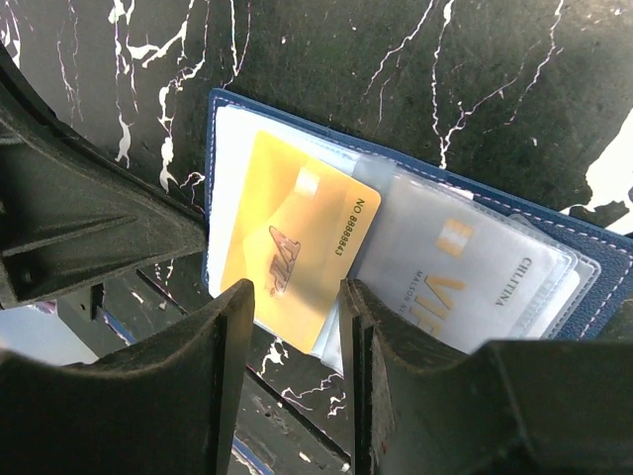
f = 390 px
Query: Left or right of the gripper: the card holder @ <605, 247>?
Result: Looks like right.
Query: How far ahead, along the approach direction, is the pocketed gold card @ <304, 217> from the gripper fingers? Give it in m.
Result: 0.020 meters in the pointing direction.
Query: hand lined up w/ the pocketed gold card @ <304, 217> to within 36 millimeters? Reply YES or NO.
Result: YES
